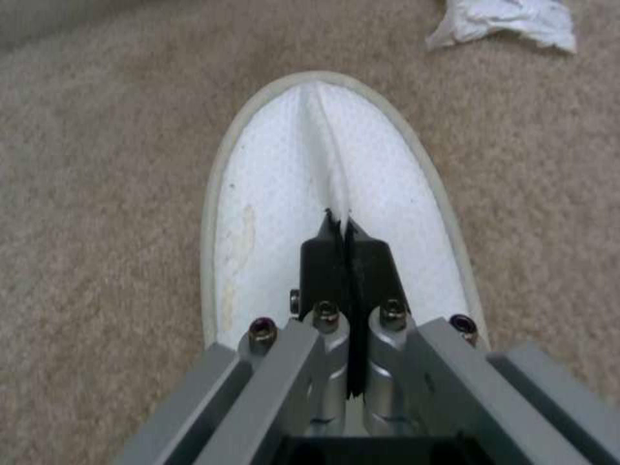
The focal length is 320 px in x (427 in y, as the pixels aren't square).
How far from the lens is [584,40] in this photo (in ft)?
0.683

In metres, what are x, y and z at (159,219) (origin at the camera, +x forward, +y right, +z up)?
(0.190, -0.093, 0.007)

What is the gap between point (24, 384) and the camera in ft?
0.536

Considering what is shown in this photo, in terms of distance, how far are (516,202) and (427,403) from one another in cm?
13.9

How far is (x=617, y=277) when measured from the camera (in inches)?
6.11

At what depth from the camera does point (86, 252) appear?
7.42 inches

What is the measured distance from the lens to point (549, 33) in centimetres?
20.9

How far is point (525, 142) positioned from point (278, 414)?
0.197 metres

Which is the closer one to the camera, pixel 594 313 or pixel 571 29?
pixel 594 313

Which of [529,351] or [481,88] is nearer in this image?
[529,351]

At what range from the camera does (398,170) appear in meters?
0.153

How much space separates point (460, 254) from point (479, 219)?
3.6 cm

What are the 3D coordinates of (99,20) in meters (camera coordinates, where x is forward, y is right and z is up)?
(0.285, -0.195, 0.147)

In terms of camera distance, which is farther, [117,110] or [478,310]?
[117,110]

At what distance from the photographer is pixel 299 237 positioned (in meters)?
0.146

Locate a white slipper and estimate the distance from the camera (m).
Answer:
(290,194), 0.151 m

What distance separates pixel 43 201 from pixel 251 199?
15.8 centimetres

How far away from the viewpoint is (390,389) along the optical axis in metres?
0.089
